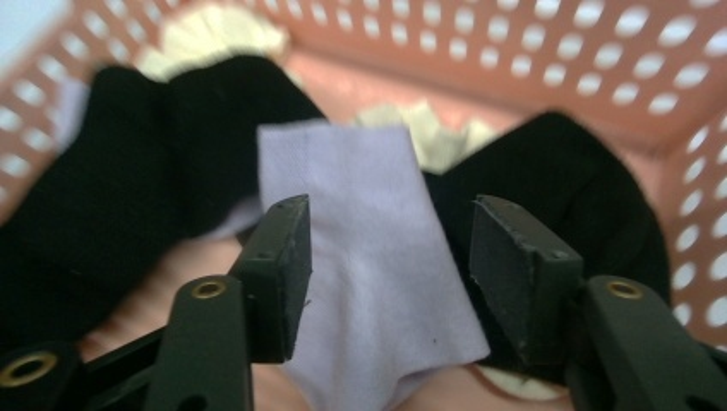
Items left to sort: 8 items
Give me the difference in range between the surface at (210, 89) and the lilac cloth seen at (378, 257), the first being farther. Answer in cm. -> Compared with the lilac cloth seen at (378, 257), the surface at (210, 89) is farther from the lens by 3.3 cm.
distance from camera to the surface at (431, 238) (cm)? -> The surface at (431, 238) sits 12.3 cm from the camera.
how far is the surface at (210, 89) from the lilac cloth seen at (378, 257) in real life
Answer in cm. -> Taking depth into account, the lilac cloth seen at (378, 257) and the surface at (210, 89) are 10.7 cm apart.
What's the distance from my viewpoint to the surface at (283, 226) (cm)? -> Judging by eye, the surface at (283, 226) is 8.7 cm from the camera.
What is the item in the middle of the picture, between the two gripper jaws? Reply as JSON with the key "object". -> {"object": "piece of cloth"}
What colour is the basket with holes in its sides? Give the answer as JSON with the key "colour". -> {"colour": "salmon pink"}
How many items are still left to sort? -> 8 items left
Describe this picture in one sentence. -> A black two-jawed gripper reaches over lilac, black and cream fabric items lying in a salmon-pink plastic basket with holes in its sides.
